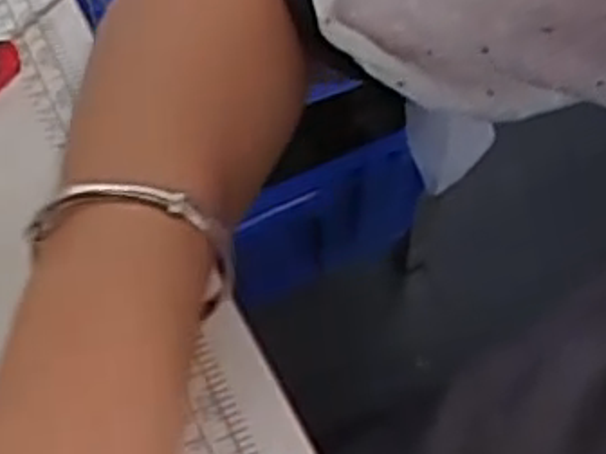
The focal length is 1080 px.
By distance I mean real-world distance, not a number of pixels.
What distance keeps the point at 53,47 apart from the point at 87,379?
9.16 inches

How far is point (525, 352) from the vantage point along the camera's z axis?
0.575 m

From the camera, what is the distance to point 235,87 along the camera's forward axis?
15.11 inches

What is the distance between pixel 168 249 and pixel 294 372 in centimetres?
83.8

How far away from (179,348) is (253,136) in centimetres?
12.9

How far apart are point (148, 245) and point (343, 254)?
2.454ft

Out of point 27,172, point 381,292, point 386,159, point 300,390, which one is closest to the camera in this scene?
point 27,172

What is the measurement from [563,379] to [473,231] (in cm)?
70.6

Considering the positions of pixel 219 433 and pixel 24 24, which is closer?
pixel 219 433

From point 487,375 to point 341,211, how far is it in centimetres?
40.9

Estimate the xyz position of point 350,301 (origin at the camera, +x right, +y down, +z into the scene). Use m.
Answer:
(0.052, 0.082, 1.190)

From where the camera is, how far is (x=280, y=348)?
1144 millimetres

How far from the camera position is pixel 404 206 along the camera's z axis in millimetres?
1053

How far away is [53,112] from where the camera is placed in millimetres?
439

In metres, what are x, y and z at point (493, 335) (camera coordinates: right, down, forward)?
(0.201, 0.115, 1.162)

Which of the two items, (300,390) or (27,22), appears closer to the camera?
(27,22)

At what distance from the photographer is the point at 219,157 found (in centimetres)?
38.7

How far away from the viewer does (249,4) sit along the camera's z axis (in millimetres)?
377

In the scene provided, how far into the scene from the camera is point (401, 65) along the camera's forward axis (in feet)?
1.176

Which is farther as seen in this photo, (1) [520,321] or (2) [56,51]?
(1) [520,321]

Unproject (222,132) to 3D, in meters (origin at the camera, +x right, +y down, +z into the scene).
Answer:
(-0.029, -0.034, 0.385)

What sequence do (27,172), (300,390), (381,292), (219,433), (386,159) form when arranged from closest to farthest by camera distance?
1. (219,433)
2. (27,172)
3. (386,159)
4. (300,390)
5. (381,292)

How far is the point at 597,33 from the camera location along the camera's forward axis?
1.129 ft
